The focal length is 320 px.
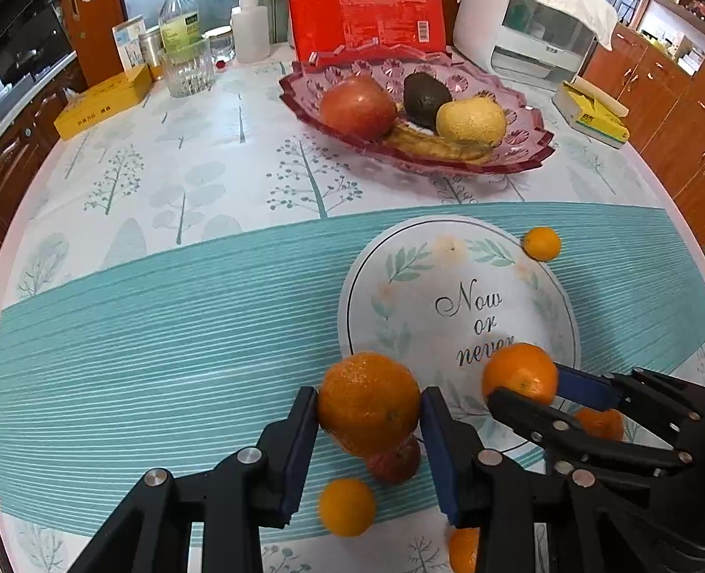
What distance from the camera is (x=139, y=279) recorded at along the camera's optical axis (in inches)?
8.96

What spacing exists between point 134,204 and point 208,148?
10.2 centimetres

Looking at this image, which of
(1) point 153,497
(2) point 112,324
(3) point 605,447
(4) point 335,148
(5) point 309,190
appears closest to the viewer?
(1) point 153,497

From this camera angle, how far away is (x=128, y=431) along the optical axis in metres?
0.169

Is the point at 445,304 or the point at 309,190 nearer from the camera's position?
the point at 445,304

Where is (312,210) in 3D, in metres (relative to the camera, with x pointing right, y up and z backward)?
(-0.034, 0.065, -0.268)

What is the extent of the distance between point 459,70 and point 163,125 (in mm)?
397

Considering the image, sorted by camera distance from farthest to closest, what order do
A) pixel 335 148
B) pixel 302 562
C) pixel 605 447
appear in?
pixel 335 148 → pixel 302 562 → pixel 605 447

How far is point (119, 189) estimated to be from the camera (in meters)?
0.280

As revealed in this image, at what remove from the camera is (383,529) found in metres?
0.154

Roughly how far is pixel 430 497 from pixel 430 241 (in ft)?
0.635

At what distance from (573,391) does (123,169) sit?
479 millimetres

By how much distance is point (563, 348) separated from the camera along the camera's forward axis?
0.219 m

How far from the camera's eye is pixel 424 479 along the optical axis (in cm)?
17.1

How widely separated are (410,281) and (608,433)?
18.8 cm

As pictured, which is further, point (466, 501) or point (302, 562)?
point (302, 562)

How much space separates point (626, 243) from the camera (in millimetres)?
290

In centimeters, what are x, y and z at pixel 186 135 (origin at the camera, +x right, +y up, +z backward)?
(-20.4, 18.9, -32.5)

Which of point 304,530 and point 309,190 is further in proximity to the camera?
point 309,190

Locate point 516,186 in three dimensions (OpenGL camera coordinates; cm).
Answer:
(17.8, 11.4, -30.8)

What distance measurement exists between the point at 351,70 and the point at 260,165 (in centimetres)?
17.4

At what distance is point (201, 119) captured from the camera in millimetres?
343

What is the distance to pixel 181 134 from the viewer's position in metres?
0.326
